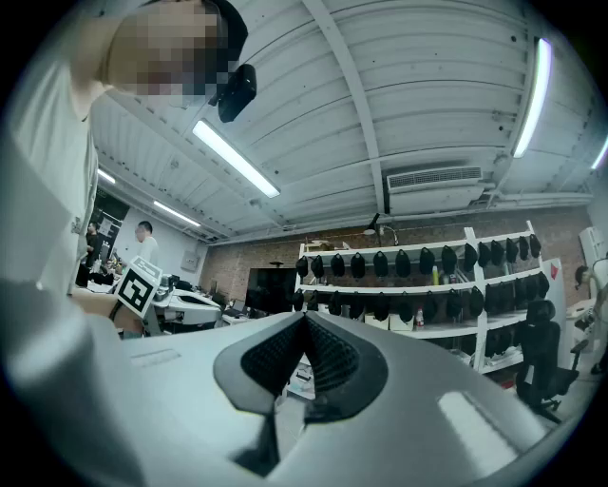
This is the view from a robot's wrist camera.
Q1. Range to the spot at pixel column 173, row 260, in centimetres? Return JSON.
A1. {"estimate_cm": 373.5}

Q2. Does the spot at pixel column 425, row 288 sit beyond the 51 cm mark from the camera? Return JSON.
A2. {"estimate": true}

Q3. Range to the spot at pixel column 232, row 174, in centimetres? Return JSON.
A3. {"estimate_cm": 198.3}

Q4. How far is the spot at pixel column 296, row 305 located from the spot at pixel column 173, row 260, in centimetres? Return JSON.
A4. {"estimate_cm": 481.3}

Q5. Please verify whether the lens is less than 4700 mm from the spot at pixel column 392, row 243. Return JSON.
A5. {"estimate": true}

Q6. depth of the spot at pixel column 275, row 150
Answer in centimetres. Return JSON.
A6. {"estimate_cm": 154.7}

